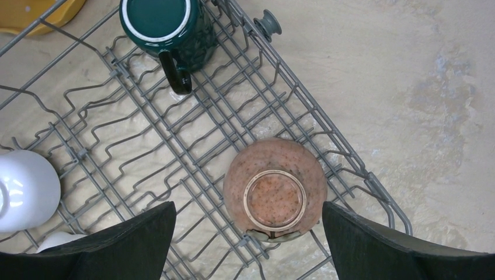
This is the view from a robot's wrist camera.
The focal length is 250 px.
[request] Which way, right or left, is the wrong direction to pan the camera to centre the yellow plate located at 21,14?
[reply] right
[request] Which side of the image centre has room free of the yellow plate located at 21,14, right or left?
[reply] right
